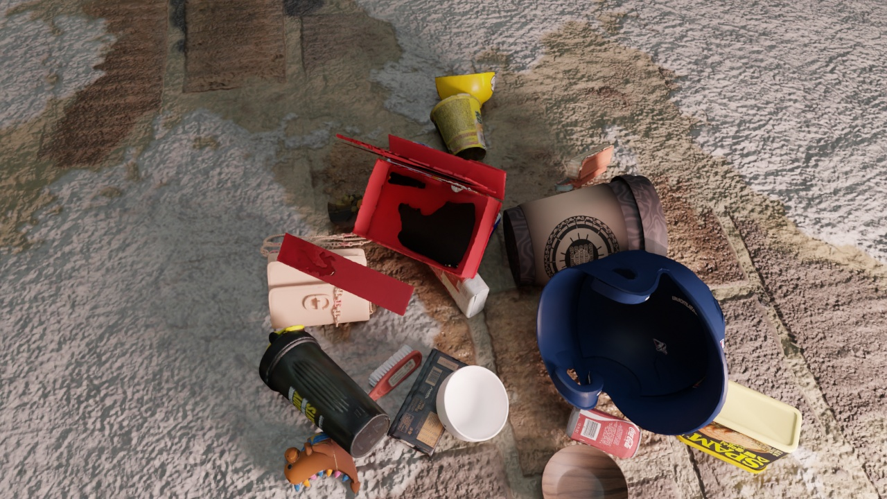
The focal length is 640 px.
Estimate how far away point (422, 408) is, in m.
0.937
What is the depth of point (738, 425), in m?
0.864
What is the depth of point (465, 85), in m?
1.211
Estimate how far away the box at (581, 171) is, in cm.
111.8
